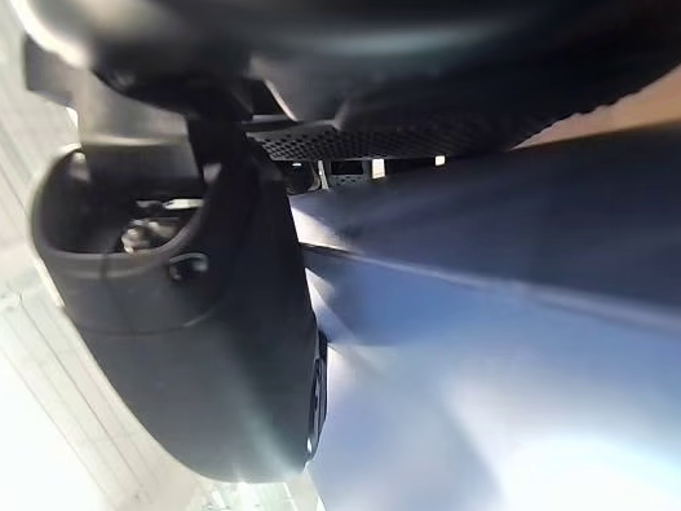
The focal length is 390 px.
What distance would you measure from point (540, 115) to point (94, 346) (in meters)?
0.073

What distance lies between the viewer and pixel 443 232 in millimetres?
63

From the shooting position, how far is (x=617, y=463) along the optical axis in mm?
41

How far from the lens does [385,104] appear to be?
5.5 centimetres

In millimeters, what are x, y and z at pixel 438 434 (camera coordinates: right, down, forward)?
(18, 32, 69)

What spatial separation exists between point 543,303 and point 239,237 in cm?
3.7

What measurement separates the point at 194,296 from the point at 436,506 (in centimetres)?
7.2

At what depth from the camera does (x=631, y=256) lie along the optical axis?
0.135ft

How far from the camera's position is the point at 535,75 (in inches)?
1.99

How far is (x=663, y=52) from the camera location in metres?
0.051

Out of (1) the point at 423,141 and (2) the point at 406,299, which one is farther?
(1) the point at 423,141

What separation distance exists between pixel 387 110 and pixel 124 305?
0.043m

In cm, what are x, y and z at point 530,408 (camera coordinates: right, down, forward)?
(2.5, 2.0, 4.9)

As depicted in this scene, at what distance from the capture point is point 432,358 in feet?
0.203

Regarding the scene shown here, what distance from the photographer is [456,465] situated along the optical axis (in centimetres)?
6.8

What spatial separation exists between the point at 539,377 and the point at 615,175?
0.107ft

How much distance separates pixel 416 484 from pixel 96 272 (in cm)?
7.7

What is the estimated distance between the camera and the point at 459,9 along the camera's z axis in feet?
0.140

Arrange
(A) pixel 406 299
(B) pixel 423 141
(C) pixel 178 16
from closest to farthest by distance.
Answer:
(C) pixel 178 16
(A) pixel 406 299
(B) pixel 423 141

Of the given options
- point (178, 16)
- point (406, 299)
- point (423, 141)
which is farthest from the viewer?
point (423, 141)

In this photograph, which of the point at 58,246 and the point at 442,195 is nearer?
the point at 58,246

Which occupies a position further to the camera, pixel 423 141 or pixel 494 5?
pixel 423 141

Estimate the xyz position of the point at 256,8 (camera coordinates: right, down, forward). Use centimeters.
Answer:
(-0.9, -2.6, 4.2)
